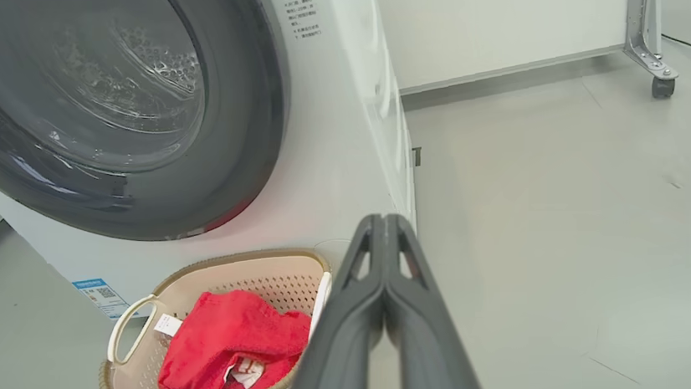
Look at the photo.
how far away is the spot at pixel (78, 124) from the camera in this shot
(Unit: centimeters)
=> 52.0
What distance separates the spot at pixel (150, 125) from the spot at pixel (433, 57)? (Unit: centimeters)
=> 66.9
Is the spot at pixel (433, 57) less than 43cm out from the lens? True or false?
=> false
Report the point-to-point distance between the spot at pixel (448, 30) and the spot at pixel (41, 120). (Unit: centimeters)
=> 77.2
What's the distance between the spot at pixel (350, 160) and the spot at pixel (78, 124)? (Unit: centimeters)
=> 33.4
